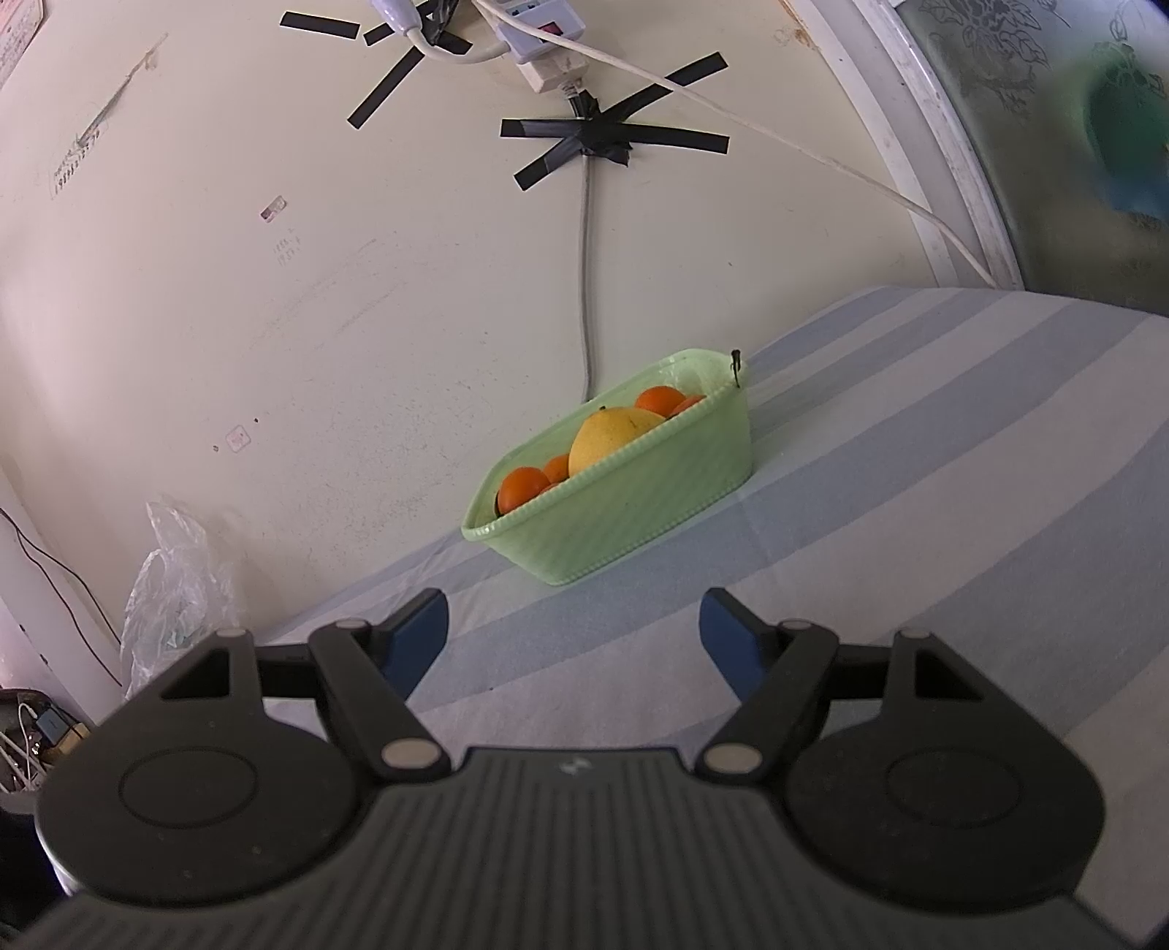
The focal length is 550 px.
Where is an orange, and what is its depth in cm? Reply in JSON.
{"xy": [525, 479], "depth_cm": 30.2}
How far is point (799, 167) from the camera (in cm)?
42.9
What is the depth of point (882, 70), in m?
0.345
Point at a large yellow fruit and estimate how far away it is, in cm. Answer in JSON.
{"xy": [606, 430], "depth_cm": 28.2}
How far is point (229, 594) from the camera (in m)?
0.574
